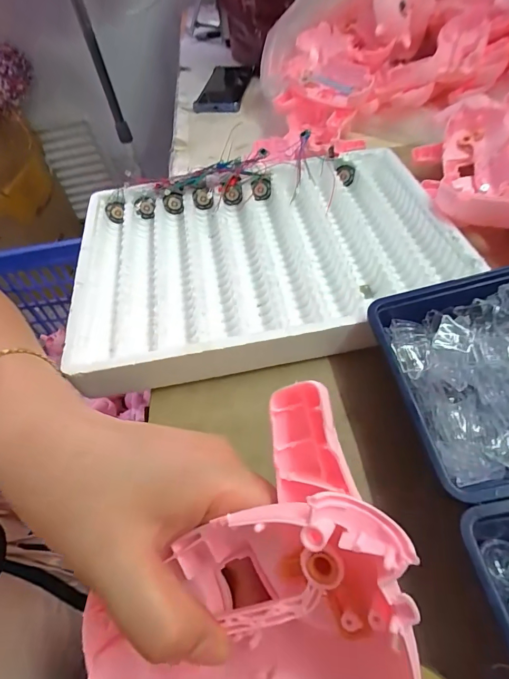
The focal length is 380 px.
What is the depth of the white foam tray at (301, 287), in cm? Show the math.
Edge pixels: (66, 333), (487, 265)
Real span ≈ 41.6 cm
Span in pixels = √((487 - 66)² + (333 - 265)²) = 426 px
Distance = focal length · real span / span in pixels = 380 · 41.6 / 426 = 37.1 cm
